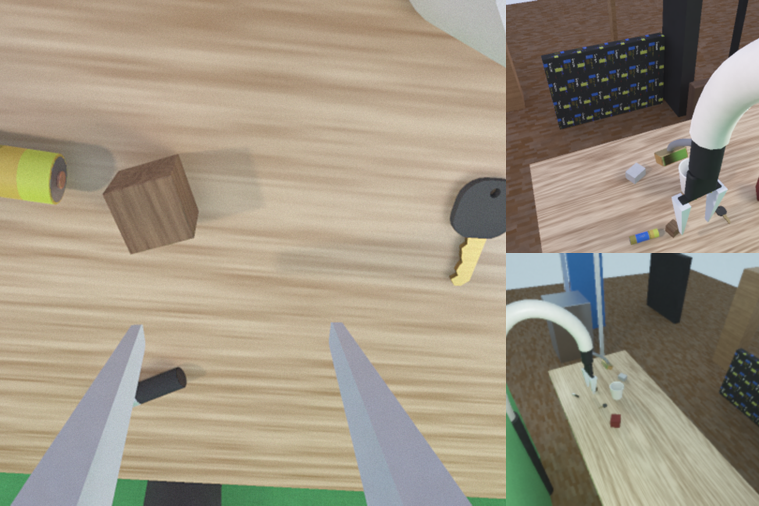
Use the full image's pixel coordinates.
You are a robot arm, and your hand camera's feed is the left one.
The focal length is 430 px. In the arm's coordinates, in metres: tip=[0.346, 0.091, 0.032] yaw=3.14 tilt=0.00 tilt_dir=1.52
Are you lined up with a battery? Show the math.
Battery: pixel (159, 385)
Going straight down, the gripper lands at: (235, 263)
Error right in the picture ≈ -0.038 m
Error up in the picture ≈ -0.062 m
Picture right, in the arm's axes = (cos(yaw), sin(yaw)) = (cos(3.14), sin(3.14)) = (-1.000, 0.002)
Picture up, in the arm's axes = (-sin(yaw), cos(yaw)) = (-0.002, -1.000)
Move = error right × picture right + error up × picture up = -0.038 × (-1.000, 0.002) + (-0.062) × (-0.002, -1.000) = (0.038, 0.062) m
Target = tip + move = (0.346, 0.091) + (0.038, 0.062) = (0.384, 0.153) m
Distance to move = √(0.038² + 0.062²) = 0.073 m
Lined up (within 0.02 m)? 0.073 ≥ 0.02, so no
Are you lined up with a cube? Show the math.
Cube: pixel (153, 204)
Going straight down, the gripper lands at: (235, 263)
Error right in the picture ≈ -0.027 m
Error up in the picture ≈ 0.038 m
Picture right, in the arm's axes = (cos(yaw), sin(yaw)) = (cos(3.14), sin(3.14)) = (-1.000, 0.002)
Picture up, in the arm's axes = (-sin(yaw), cos(yaw)) = (-0.002, -1.000)
Move = error right × picture right + error up × picture up = -0.027 × (-1.000, 0.002) + 0.038 × (-0.002, -1.000) = (0.027, -0.038) m
Target = tip + move = (0.346, 0.091) + (0.027, -0.038) = (0.373, 0.053) m
Distance to move = √(0.027² + (-0.038)²) = 0.047 m
Lined up (within 0.02 m)? 0.047 ≥ 0.02, so no
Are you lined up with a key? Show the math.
Key: pixel (482, 218)
Going straight down, the gripper lands at: (235, 263)
Error right in the picture ≈ 0.097 m
Error up in the picture ≈ 0.020 m
Picture right, in the arm's axes = (cos(yaw), sin(yaw)) = (cos(3.14), sin(3.14)) = (-1.000, 0.002)
Picture up, in the arm's axes = (-sin(yaw), cos(yaw)) = (-0.002, -1.000)
Move = error right × picture right + error up × picture up = 0.097 × (-1.000, 0.002) + 0.020 × (-0.002, -1.000) = (-0.097, -0.020) m
Target = tip + move = (0.346, 0.091) + (-0.097, -0.020) = (0.249, 0.071) m
Distance to move = √((-0.097)² + (-0.020)²) = 0.099 m
Lined up (within 0.02 m)? 0.099 ≥ 0.02, so no
